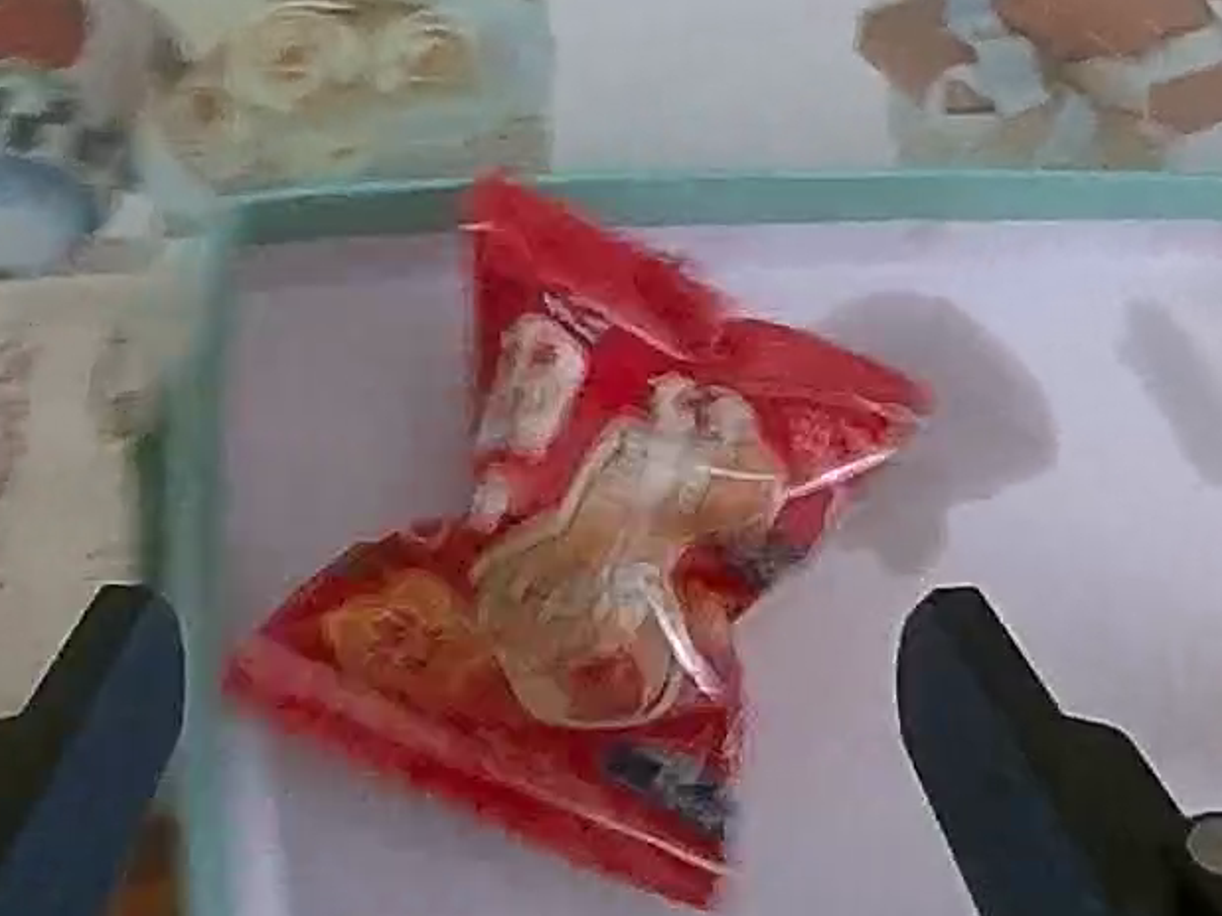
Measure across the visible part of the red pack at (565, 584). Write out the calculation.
Actual size ~ 7.9 cm
Edges: (462, 800), (710, 286)
Apparent size = sqrt((710 - 462)**2 + (800 - 286)**2) = 571 px
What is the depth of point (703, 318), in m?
0.16
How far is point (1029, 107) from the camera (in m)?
0.23
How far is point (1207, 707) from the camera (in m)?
0.19
